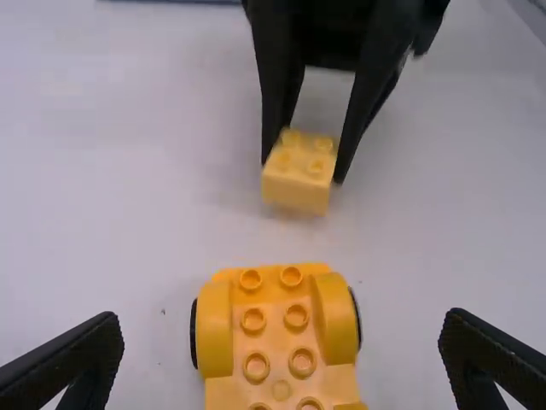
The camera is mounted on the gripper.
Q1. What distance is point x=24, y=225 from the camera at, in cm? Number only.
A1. 18.3

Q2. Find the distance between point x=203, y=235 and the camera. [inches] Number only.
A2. 7.1

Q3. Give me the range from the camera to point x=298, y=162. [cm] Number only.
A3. 16.5

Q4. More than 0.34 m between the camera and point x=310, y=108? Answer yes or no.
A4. No

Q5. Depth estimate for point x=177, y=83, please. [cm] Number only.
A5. 27.9

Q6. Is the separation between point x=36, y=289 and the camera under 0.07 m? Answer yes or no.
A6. No

